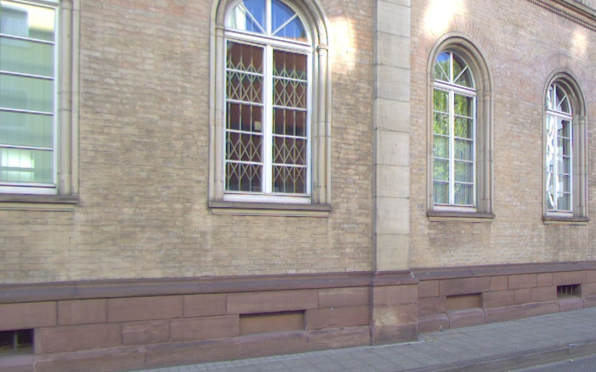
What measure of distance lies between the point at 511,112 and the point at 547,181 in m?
1.92

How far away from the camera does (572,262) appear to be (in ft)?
30.7

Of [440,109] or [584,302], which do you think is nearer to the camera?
[440,109]

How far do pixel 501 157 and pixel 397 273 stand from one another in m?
3.29

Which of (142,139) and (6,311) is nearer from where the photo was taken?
(6,311)

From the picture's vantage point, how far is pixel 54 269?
5.63 metres

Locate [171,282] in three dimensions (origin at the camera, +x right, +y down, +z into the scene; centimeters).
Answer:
(-141, 106, 599)

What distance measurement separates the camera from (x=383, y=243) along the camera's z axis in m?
6.83

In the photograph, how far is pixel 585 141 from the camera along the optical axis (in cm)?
996

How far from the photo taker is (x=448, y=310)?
7672 mm

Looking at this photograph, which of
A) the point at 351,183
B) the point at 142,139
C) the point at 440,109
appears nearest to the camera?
the point at 142,139

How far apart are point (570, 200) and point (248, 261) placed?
286 inches

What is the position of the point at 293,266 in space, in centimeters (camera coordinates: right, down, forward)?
(-5, 98, 647)

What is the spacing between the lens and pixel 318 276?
21.5 ft

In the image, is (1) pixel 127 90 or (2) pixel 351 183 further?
(2) pixel 351 183

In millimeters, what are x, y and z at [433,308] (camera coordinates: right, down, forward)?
(2089, 1815, 7476)

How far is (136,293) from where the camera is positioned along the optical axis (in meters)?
5.78

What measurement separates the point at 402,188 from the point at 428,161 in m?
1.02

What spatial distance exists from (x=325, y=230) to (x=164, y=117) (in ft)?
7.62

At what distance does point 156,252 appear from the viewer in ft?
19.6

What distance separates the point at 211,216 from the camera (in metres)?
6.19

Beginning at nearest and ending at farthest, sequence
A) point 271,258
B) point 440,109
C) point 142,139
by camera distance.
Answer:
point 142,139
point 271,258
point 440,109

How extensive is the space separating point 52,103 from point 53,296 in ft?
6.43
